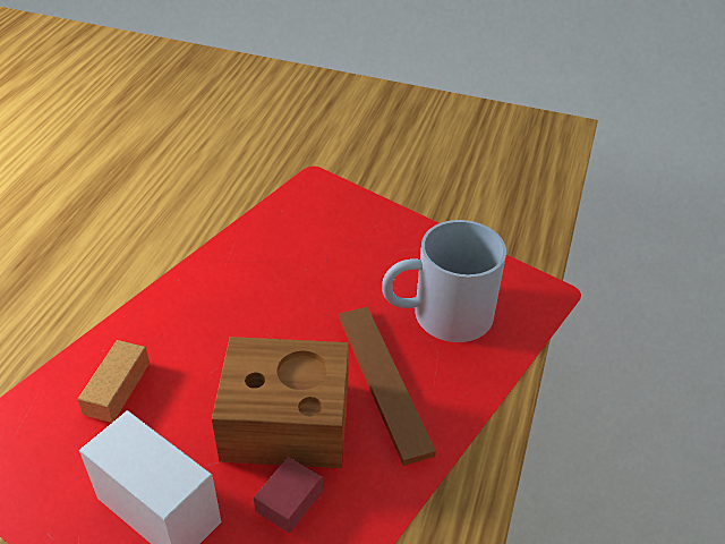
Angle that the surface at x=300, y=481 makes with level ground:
0°
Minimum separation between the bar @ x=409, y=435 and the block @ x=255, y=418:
0.02 metres
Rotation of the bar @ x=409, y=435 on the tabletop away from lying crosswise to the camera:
71°
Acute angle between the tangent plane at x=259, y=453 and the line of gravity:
0°
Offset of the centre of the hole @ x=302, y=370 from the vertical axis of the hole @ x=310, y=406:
0.04 metres
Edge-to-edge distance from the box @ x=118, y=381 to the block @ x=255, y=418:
0.09 metres
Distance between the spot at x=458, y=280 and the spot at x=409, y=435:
0.15 metres
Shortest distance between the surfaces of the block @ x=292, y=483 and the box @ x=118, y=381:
0.16 metres
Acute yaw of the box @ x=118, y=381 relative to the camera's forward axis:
15°
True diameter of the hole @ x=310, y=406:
0.02 metres
